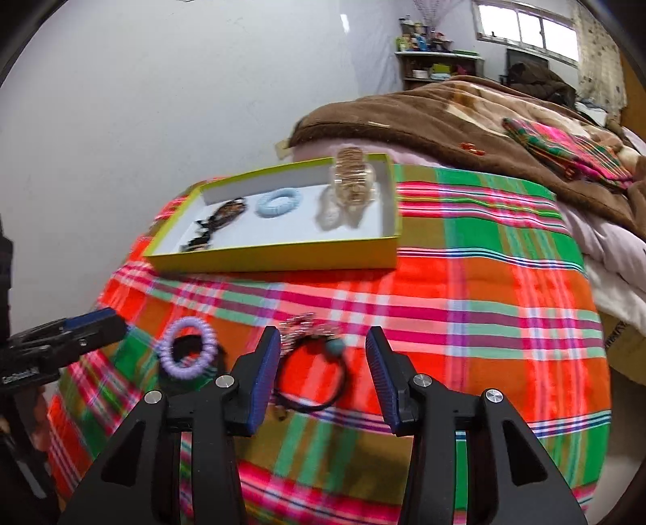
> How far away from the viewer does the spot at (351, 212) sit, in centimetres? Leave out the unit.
24
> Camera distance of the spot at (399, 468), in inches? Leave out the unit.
4
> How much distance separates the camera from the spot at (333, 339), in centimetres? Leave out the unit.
16
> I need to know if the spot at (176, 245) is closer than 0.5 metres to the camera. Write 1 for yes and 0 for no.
1
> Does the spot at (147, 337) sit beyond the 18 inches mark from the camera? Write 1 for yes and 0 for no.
0
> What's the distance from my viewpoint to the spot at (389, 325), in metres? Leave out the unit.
0.16
